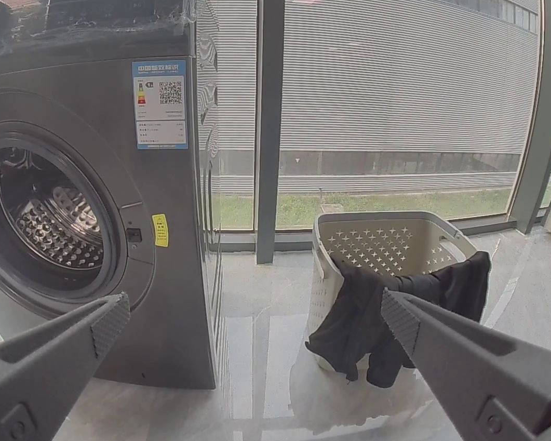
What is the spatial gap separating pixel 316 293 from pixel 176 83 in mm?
630

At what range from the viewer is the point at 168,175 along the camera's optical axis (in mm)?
337

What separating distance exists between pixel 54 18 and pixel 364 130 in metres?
1.04

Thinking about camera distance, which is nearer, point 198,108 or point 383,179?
point 198,108

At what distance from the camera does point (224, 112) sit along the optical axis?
35.17 inches

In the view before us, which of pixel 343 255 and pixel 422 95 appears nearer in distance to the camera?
pixel 343 255

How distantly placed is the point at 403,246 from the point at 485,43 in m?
1.02

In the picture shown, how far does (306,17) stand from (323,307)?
0.92 m

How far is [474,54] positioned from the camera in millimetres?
905

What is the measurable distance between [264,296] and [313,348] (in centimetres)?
37.3

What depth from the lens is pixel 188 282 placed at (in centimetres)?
43.1

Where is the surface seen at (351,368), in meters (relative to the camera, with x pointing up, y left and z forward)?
(-0.311, -0.158, 0.541)

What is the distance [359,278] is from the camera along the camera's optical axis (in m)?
0.50

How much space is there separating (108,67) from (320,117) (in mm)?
847

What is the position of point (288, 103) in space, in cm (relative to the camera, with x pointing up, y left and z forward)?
(42.9, -5.4, 94.0)

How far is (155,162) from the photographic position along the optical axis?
325mm

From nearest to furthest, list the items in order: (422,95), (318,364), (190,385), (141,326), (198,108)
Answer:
(198,108)
(141,326)
(190,385)
(318,364)
(422,95)

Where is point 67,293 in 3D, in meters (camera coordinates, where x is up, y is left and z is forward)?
(-0.161, 0.392, 0.437)

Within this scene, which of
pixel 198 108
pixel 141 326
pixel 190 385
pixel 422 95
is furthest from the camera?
pixel 422 95

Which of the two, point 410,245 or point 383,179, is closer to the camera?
point 410,245

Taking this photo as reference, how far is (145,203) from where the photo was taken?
0.35 metres

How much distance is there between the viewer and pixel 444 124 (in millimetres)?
1055

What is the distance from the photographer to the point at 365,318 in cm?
50.1
